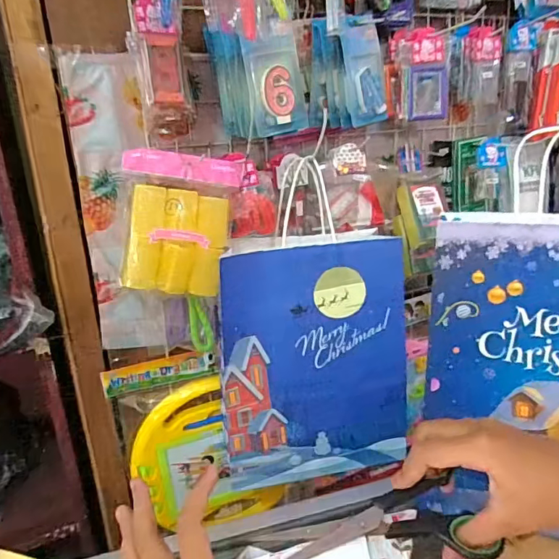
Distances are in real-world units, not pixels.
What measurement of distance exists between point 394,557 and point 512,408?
0.809 ft

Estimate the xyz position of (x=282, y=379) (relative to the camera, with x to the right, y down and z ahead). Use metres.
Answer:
(0.003, 0.135, 0.644)

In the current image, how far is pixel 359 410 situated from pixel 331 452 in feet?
0.235

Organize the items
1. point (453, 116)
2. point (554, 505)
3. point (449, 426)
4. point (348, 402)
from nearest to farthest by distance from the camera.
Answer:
point (554, 505)
point (449, 426)
point (348, 402)
point (453, 116)

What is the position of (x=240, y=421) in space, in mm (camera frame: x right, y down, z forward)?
(-51, 186, 632)

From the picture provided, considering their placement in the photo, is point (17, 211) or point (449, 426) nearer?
point (449, 426)

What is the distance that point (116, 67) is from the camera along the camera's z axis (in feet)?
1.968

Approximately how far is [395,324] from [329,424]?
16.8cm

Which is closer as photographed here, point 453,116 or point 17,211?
point 17,211

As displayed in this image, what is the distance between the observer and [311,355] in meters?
0.650

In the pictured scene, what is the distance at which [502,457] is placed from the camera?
0.305 m

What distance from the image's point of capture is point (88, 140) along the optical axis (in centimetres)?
61.2

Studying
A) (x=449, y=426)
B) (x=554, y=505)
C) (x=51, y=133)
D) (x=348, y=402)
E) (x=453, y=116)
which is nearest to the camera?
(x=554, y=505)

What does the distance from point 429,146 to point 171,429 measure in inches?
24.63

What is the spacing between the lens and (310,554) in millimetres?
318

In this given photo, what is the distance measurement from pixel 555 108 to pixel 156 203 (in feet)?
2.121

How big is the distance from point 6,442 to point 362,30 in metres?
0.890

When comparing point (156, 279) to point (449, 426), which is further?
point (156, 279)

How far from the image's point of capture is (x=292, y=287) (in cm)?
62.6

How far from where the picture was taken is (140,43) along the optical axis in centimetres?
53.7

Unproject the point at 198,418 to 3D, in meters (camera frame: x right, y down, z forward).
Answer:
(-0.128, 0.221, 0.761)

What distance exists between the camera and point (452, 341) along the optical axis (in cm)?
51.8

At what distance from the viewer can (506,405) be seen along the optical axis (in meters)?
0.507
